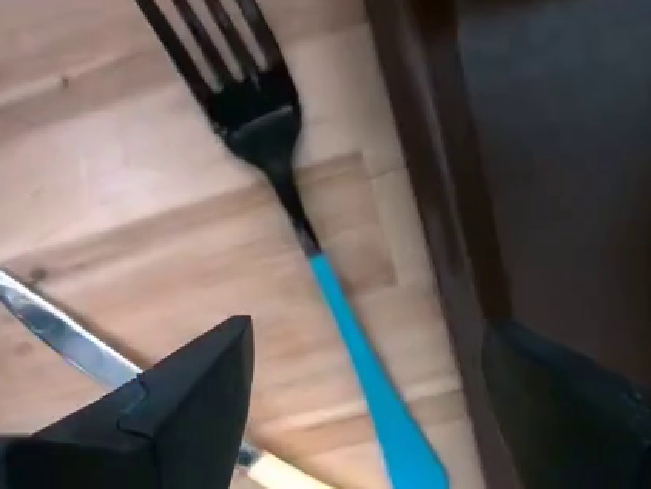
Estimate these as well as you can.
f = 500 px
Query: Scanning the photo bottom row first and moving up, which gets encountered earlier, the knife near (62, 332) or the fork near (295, 219)?
Result: the knife
Query: Viewed from the camera, which direction does the knife near (62, 332) move if it trades places with the fork near (295, 219): right or left?
Result: right
Query: If the fork near (295, 219) should be pushed away from the knife near (62, 332), do the fingers go on its left or right side in the camera image?
Result: left
